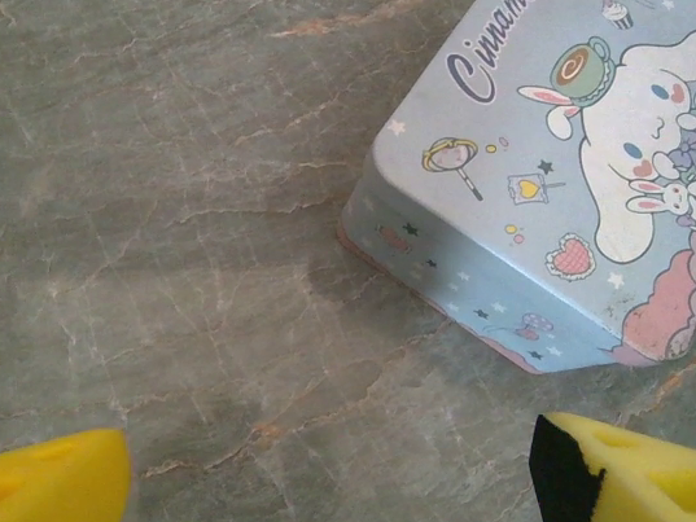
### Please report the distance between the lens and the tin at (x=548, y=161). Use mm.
189

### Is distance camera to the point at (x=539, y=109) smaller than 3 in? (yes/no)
No

